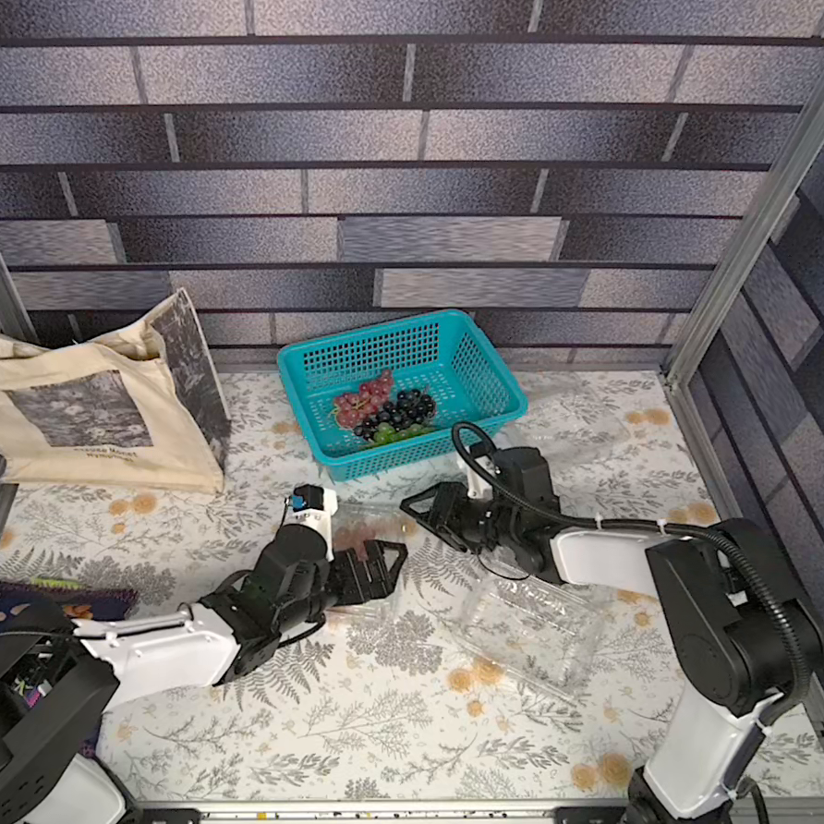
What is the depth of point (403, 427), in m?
1.108
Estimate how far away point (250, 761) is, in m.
0.819
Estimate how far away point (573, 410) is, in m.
1.178
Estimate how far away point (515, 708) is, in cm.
85.8
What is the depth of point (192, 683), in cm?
60.4
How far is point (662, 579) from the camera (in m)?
0.539
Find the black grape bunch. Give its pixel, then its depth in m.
(408, 406), 1.128 m
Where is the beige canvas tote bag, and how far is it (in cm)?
(144, 405), 94.8 cm
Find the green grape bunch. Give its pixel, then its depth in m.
(384, 434), 1.083 m
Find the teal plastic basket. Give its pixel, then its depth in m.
(368, 400), 1.147 m
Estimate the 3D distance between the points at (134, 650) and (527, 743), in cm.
54.6
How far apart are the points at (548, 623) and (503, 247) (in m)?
0.589
